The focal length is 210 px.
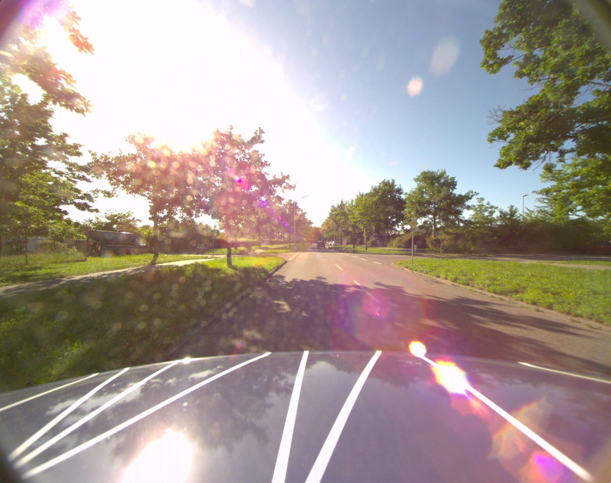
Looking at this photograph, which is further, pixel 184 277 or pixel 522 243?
pixel 522 243

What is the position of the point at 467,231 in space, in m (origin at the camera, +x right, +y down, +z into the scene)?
(20.40, -1.52, 27.21)

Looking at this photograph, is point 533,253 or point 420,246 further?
point 420,246

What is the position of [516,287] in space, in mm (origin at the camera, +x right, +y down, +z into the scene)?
(6949, 1437, 7107)

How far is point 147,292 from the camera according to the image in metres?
6.63

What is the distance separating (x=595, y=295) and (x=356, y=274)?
23.5 ft

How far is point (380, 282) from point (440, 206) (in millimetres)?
21976

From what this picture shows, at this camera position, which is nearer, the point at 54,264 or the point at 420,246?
the point at 54,264

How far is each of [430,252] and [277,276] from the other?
78.7ft

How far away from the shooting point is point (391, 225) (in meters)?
43.3

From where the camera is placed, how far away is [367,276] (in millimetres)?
9893

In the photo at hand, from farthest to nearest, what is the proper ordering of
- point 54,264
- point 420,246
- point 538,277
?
1. point 420,246
2. point 54,264
3. point 538,277

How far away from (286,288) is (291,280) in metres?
1.52

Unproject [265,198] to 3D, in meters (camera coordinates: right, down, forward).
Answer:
(-2.23, -2.46, 11.73)

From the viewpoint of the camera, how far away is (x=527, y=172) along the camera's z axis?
24.8 ft

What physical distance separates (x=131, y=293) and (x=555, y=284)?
13827 millimetres

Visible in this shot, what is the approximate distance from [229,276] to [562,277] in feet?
44.8

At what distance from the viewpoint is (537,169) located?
667 cm

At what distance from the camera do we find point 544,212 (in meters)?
26.8

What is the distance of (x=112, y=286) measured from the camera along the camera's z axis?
6.95 meters

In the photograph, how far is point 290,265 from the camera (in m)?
14.8

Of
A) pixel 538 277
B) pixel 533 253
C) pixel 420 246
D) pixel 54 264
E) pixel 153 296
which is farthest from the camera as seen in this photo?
pixel 420 246

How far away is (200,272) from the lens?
34.1 ft
